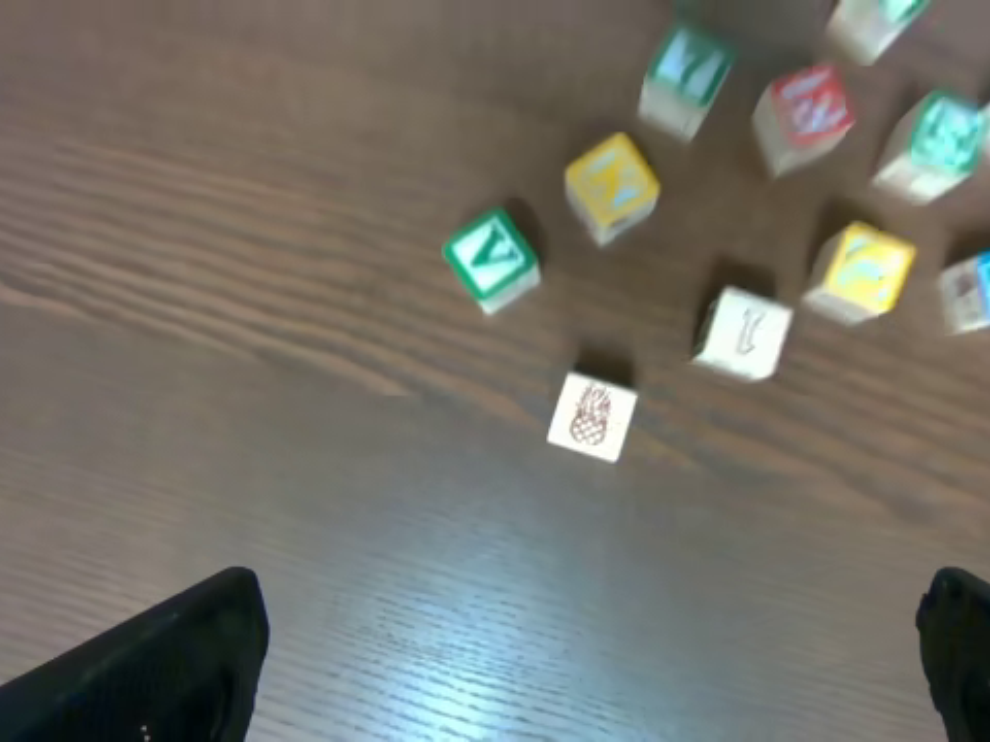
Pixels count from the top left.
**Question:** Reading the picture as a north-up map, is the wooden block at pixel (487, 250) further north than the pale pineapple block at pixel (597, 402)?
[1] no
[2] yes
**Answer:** [2]

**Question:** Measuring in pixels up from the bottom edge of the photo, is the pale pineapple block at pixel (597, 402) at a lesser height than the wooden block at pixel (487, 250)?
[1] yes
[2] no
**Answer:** [1]

